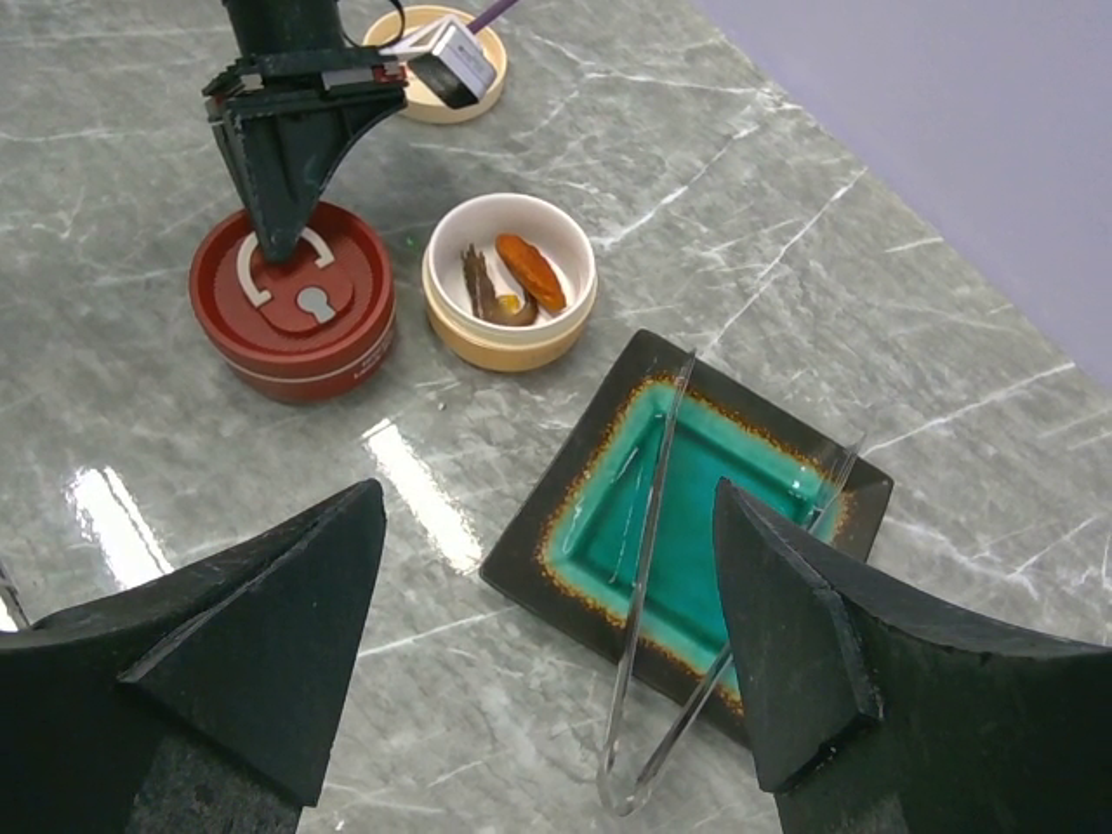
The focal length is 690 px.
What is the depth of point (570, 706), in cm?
39.6
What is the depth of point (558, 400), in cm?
47.4
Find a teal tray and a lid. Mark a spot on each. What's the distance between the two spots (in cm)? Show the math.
Teal tray: at (562, 560), depth ≈ 41.3 cm
Lid: at (303, 317), depth ≈ 39.8 cm
Gap in the image plane ≈ 20.9 cm
Depth gap = 41.3 − 39.8 = 1.5 cm
Total distance = √(gap in the image plane² + depth gap²) = √(20.9² + 1.5²) = 21.0 cm
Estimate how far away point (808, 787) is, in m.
0.089
